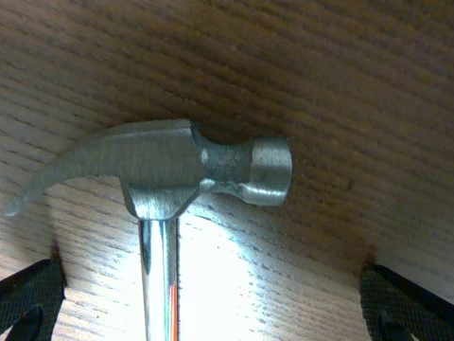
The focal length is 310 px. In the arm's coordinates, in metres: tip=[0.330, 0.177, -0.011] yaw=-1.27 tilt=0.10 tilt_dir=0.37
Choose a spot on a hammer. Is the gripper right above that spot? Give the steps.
Hammer: at (169, 166)
Spot straight below the gripper: (210, 273)
Offset right in the image ~ -0.009 m
Offset up in the image ~ 0.041 m
Image right, in the arm's axes = (cos(yaw), sin(yaw)) = (cos(-1.27), sin(-1.27)) = (0.296, -0.955)
Image up, in the arm's axes = (-sin(yaw), cos(yaw)) = (0.955, 0.296)
Move = offset right * image right + offset up * image up = -0.009 * (0.296, -0.955) + 0.041 * (0.955, 0.296) = (0.036, 0.021) m
Target = tip + move = (0.330, 0.177) + (0.036, 0.021) = (0.366, 0.198) m
Distance to move = sqrt(0.036**2 + 0.021**2) = 0.042 m
Lined up (within 0.02 m)? 0.042 >= 0.02, so no
